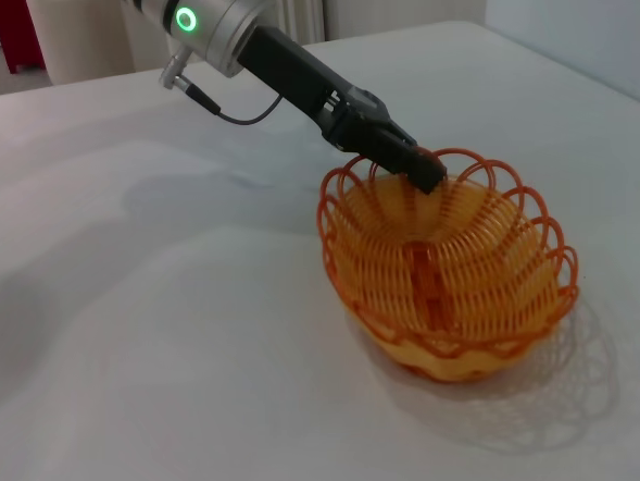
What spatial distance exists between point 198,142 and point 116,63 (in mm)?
1141

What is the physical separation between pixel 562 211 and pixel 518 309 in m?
0.119

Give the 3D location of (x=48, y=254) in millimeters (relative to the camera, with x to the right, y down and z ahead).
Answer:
(-169, 8, 418)

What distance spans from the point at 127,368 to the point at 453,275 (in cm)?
17.3

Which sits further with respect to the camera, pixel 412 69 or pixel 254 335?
pixel 412 69

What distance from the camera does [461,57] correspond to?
2.193ft

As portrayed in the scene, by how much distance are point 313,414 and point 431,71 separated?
438mm

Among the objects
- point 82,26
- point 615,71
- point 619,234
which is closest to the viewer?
point 619,234

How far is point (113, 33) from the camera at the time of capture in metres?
1.530

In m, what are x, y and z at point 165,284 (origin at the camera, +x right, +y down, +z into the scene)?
(-0.089, 0.025, 0.382)

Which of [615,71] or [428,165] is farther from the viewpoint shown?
[615,71]

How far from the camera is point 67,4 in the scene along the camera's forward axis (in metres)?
1.452

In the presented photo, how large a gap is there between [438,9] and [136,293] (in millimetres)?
826

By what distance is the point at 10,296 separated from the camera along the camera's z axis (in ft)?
1.256

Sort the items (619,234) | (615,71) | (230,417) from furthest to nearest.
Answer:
(615,71)
(619,234)
(230,417)

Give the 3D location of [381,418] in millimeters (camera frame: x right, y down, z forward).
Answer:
(27, 78, 289)

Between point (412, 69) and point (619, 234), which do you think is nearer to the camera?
point (619, 234)

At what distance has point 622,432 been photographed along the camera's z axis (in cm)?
27.4

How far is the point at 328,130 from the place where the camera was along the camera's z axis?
36.4 cm

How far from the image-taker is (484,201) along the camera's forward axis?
1.240ft

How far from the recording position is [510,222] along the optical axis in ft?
1.189

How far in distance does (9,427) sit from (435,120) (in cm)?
38.5

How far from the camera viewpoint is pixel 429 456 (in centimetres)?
27.1
